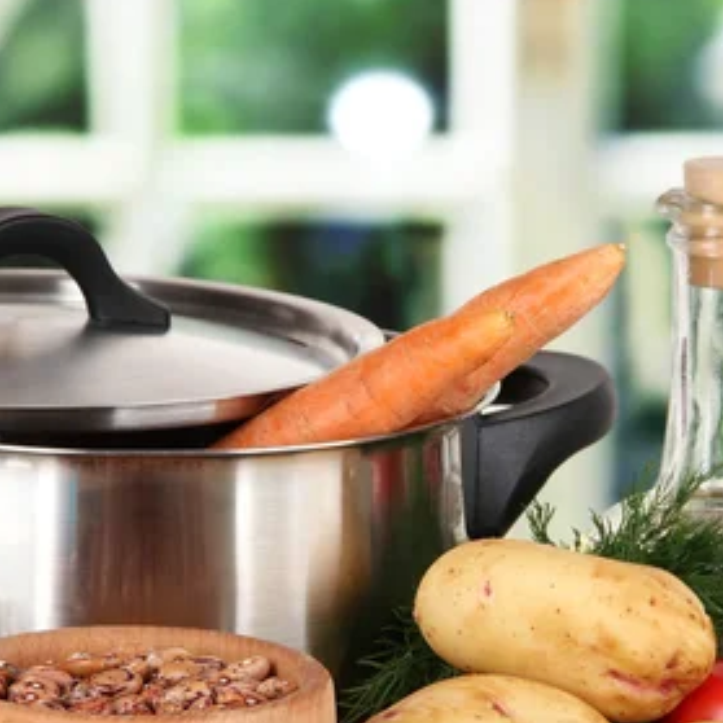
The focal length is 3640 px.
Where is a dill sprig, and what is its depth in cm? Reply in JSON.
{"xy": [610, 540], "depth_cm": 112.1}
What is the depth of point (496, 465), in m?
1.151
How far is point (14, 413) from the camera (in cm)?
103.4
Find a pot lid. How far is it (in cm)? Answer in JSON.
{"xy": [11, 343], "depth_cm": 112.4}
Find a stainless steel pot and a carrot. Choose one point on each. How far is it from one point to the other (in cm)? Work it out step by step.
Stainless steel pot: at (120, 506), depth ≈ 102.8 cm
Carrot: at (441, 358), depth ≈ 107.2 cm
Gap across the image ≈ 10.1 cm
Depth gap = 107.2 - 102.8 = 4.4 cm
Straight-line distance = sqrt(gap across the image^2 + depth gap^2) = sqrt(10.1^2 + 4.4^2) = 11.0 cm
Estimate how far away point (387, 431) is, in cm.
107.7
